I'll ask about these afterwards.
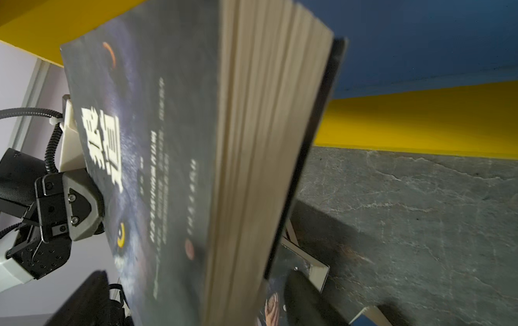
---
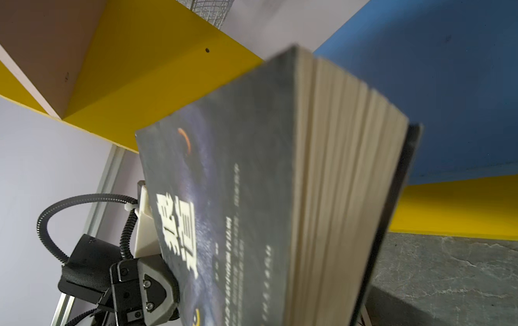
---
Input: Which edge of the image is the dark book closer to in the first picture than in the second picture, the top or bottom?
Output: top
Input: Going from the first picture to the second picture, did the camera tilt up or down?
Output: up
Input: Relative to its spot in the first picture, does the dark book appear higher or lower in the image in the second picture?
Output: lower
